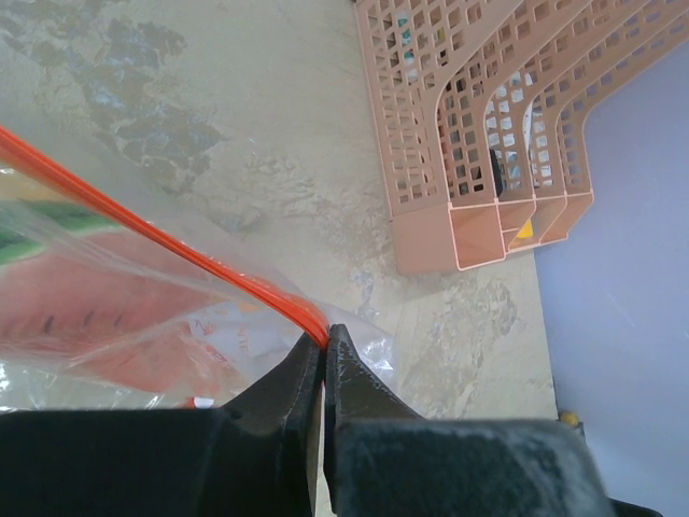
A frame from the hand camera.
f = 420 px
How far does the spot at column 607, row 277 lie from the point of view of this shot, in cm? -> Around 62.6 centimeters.
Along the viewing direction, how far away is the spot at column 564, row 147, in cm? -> Approximately 62.5 centimeters.
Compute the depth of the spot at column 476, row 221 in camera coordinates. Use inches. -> I'd estimate 19.1 inches.
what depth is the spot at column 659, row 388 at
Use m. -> Depth: 0.592 meters.
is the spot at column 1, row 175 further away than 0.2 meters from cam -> Yes
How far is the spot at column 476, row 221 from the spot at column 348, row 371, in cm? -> Somewhere around 42.0 centimeters.
